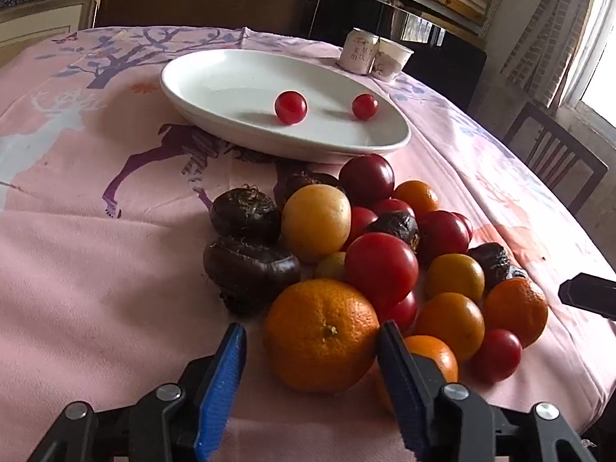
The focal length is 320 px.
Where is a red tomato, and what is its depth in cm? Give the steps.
Pixel: (382, 267)
Edges: (353, 242), (409, 293)
Span in pixels = sqrt((409 - 353)^2 + (293 - 242)^2) = 76 px
True span ≈ 3.2 cm
Distance from the camera = focal length * true span / span in pixels = 320 * 3.2 / 76 = 13.5 cm
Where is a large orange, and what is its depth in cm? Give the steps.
Pixel: (321, 326)
Edges: (262, 328), (375, 343)
Span in pixels = sqrt((375 - 262)^2 + (343 - 328)^2) = 114 px
True span ≈ 4.1 cm
Distance from the camera = focal length * true span / span in pixels = 320 * 4.1 / 114 = 11.5 cm
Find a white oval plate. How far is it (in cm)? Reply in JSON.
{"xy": [225, 92], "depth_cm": 31.1}
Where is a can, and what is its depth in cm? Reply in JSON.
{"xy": [359, 52], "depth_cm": 53.0}
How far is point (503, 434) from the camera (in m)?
0.06
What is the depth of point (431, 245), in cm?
19.4
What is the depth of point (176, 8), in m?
0.89
